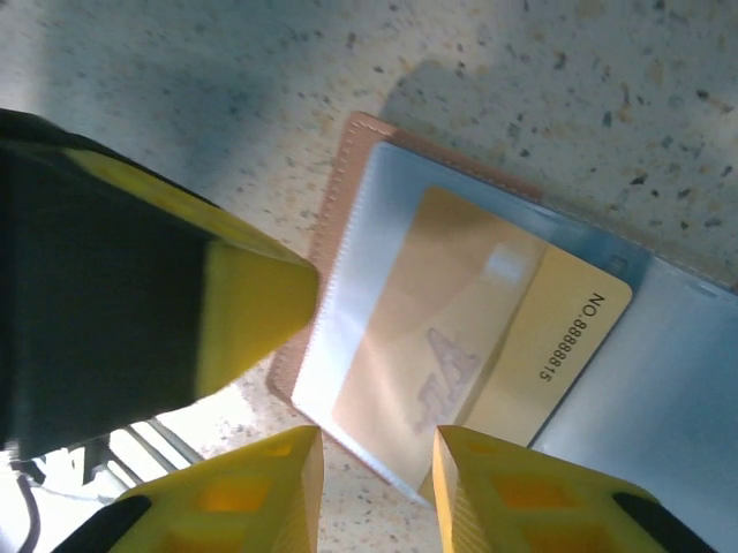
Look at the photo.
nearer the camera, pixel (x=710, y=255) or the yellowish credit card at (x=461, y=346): Pixel (x=710, y=255).
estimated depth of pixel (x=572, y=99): 10cm.
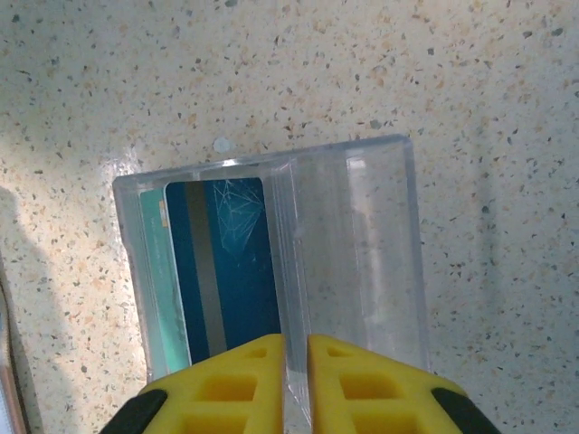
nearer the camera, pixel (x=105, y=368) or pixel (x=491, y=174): Pixel (x=491, y=174).
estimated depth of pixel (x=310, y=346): 8cm.
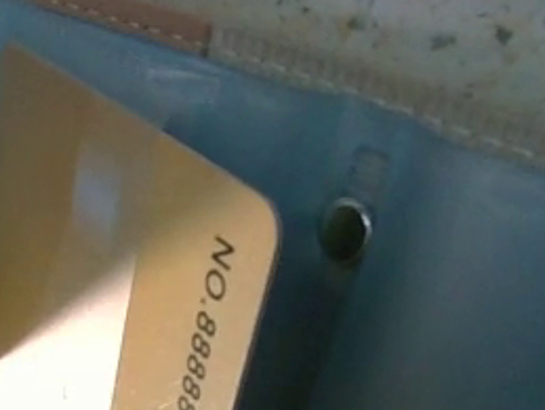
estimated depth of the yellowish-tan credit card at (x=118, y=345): 10cm.
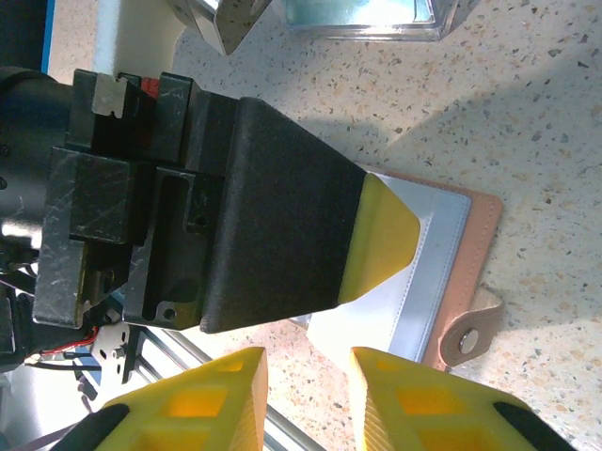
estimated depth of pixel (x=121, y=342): 36cm.
